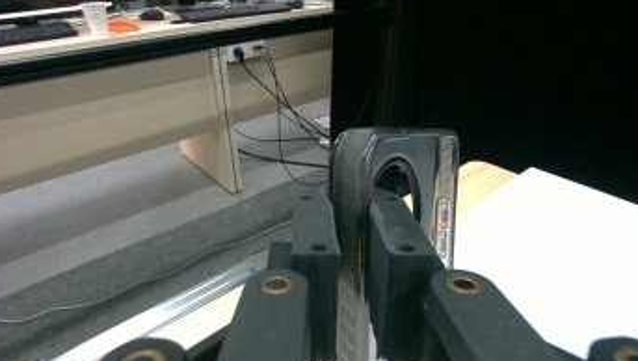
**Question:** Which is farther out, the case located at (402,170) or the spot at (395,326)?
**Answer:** case located at (402,170)

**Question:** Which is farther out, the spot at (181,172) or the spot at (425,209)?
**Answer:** spot at (181,172)

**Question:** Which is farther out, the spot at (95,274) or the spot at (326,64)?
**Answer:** spot at (326,64)

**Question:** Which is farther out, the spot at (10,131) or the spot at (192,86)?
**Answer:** spot at (192,86)

